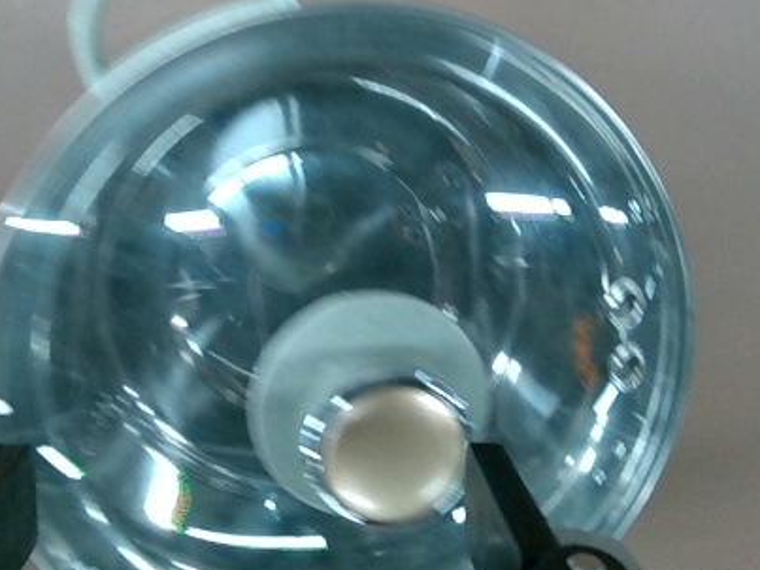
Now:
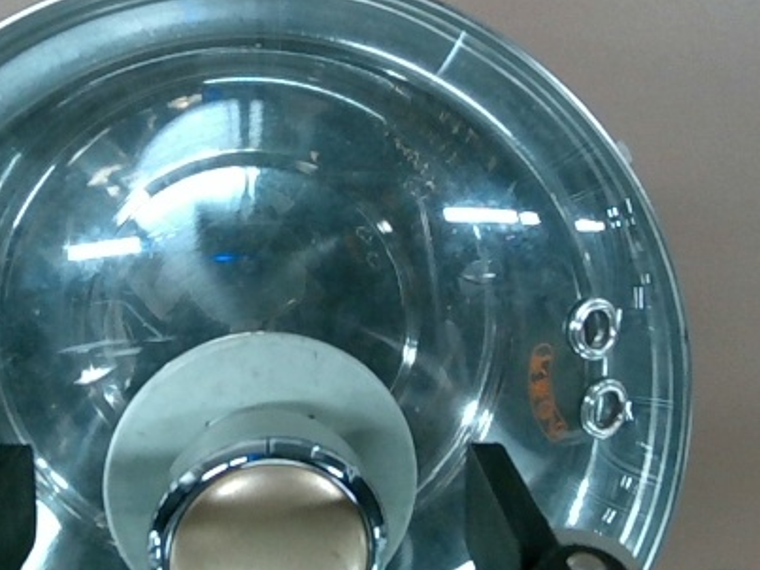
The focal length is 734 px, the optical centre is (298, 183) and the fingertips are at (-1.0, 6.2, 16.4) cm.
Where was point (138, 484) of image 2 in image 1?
[288, 401]
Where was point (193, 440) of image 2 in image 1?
[333, 370]
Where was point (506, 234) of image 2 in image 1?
[538, 222]
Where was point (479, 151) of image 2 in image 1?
[520, 149]
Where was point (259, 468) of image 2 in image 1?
[389, 391]
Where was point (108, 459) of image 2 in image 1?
[263, 382]
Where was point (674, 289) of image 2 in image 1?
[685, 275]
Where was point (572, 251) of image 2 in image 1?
[600, 237]
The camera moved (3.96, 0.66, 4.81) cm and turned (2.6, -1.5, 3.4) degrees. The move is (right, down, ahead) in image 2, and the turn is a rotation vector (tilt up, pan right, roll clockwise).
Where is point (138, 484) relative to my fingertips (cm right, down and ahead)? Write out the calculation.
Same point in image 1: (288, 401)
Lens distortion: small
Corrected for the turn = (288, 401) rotated by (-2.6, 1.5, -3.4) degrees = (321, 437)
Shift in x = 321 - 138 = 183 px
Pixels from centre = 321 - 298 = 23 px
Depth = (focal length · move right - pixels from centre · move ahead) / shift = (734 · 3.96 - 23 · 4.81) / 183 = (2906.64 - 110.63) / 183 = 2796.01 / 183 = 15.3 cm
Right of the camera = (x - centre x) · depth / focal length = (138 - 298) · 15.3 / 734 = -3.3 cm
Down from the camera = (y - centre y) · depth / focal length = (484 - 183) · 15.3 / 734 = 6.3 cm
Offset = (right, down, depth) - fingertips = (-3.3, 6.3, 15.3) - (-1.0, 6.2, 16.4) = (-2.3, 0.1, -1.1) cm
Between the fingers? maybe
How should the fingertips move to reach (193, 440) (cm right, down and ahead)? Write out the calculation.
Same point in image 1: (333, 370)
Lens distortion: small
Corrected for the turn = (333, 370) rotated by (-2.6, 1.5, -3.4) degrees = (365, 403)
Shift in x = 365 - 193 = 172 px
Pixels from centre = 365 - 298 = 67 px
Depth = (focal length · move right - pixels from centre · move ahead) / shift = (734 · 3.96 - 67 · 4.81) / 172 = (2906.64 - 322.27) / 172 = 2584.37 / 172 = 15.0 cm
Right of the camera = (x - centre x) · depth / focal length = (193 - 298) · 15.0 / 734 = -2.1 cm
Down from the camera = (y - centre y) · depth / focal length = (440 - 183) · 15.0 / 734 = 5.3 cm
Offset = (right, down, depth) - fingertips = (-2.1, 5.3, 15.0) - (-1.0, 6.2, 16.4) = (-1.1, -0.9, -1.4) cm
Between the fingers? maybe
